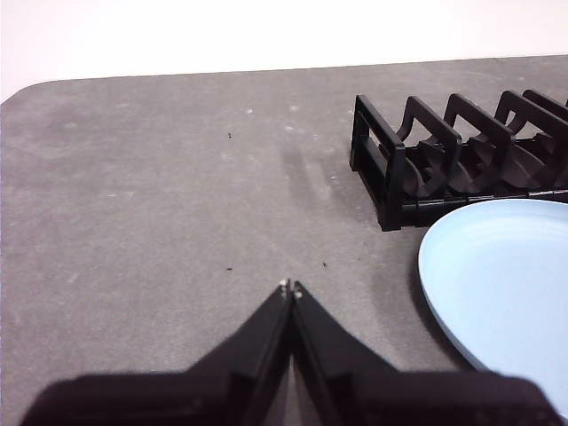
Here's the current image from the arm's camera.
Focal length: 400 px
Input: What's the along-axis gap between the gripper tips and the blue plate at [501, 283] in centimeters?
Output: 14.0
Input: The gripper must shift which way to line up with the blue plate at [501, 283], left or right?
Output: right
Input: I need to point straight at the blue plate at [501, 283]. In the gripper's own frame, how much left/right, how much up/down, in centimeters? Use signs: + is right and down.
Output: 15.1, 7.7
